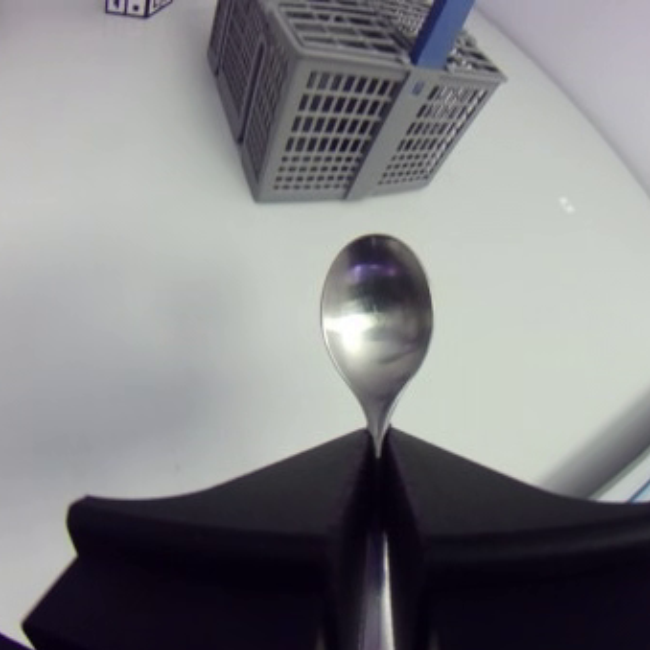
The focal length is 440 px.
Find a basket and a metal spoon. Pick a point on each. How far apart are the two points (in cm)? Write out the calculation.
Basket: at (351, 117), depth ~ 22.9 cm
Metal spoon: at (376, 313), depth ~ 10.7 cm
Offset in the image plane ~ 11.6 cm
Depth offset = 22.9 - 10.7 = 12.2 cm
Distance = sqrt(offset in the image plane**2 + depth offset**2) = sqrt(11.6**2 + 12.2**2) = 16.8 cm
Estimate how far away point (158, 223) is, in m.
0.237
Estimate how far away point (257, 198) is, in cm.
26.6
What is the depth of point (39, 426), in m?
0.160
